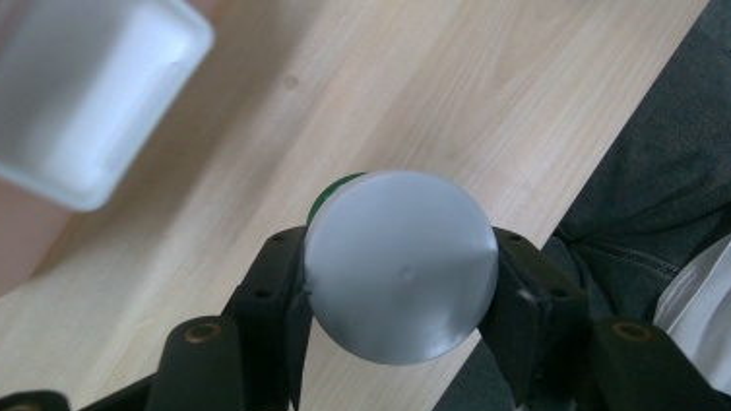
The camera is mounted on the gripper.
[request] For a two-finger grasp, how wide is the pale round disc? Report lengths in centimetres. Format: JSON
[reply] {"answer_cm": 4.0}
